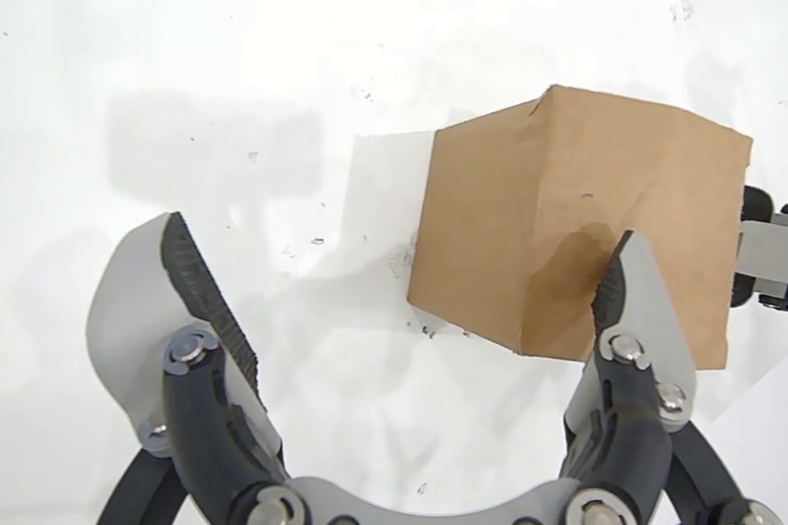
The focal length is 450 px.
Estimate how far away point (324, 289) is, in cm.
18.0
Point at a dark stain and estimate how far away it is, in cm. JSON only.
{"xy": [567, 271], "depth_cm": 13.9}
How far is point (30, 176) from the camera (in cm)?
13.4
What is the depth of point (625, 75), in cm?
25.9
